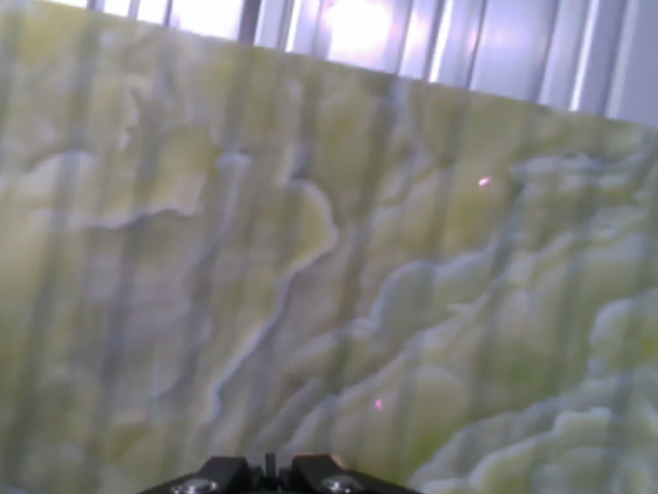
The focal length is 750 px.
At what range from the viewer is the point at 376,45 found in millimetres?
409

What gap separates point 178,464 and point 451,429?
5.91 inches

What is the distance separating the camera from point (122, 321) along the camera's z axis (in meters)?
0.39

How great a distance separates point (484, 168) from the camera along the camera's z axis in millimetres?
416

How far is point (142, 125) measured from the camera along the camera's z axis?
0.39 meters

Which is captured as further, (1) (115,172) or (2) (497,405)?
(2) (497,405)

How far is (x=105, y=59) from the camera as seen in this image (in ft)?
1.28

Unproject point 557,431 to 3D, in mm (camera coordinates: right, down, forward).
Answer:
(126, 102, 425)

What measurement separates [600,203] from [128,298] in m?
0.26

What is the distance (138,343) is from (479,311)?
18.6 cm

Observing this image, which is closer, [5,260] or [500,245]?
[5,260]

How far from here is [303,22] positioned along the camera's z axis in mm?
403

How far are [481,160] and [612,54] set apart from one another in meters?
0.09

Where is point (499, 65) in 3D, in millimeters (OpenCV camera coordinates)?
(92, -98, 418)

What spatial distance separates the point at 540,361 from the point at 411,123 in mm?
149

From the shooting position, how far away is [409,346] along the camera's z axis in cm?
41.4

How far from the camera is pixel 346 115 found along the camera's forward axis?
40.6cm

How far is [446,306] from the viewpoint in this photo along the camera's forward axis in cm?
41.6

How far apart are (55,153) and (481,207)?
9.04 inches

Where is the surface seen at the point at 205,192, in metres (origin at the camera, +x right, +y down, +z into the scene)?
(-0.066, -0.029, 0.397)
